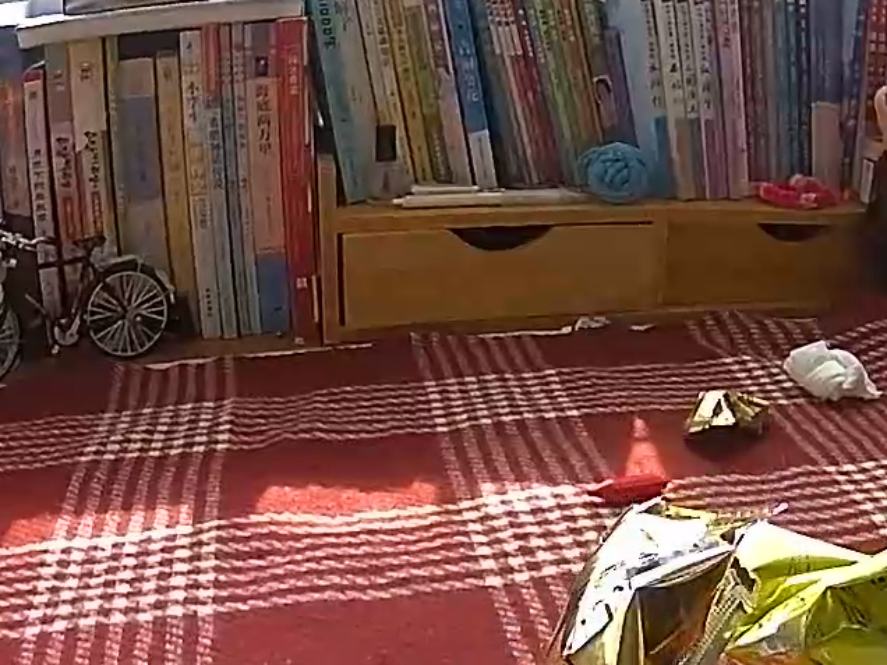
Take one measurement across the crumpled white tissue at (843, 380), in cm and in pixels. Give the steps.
Physical span: about 6.4 cm
Edges: (788, 355), (877, 396)
Apparent span = sqrt((877 - 788)^2 + (396 - 355)^2) = 98 px
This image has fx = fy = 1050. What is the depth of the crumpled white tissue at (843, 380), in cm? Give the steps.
Depth = focal length * physical span / apparent span = 1050 * 6.4 / 98 = 68.6 cm
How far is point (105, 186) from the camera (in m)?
0.664
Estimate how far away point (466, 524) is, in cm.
49.5
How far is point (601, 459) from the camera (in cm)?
56.5
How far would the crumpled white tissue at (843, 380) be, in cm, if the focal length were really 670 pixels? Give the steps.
Depth = focal length * physical span / apparent span = 670 * 6.4 / 98 = 43.8 cm
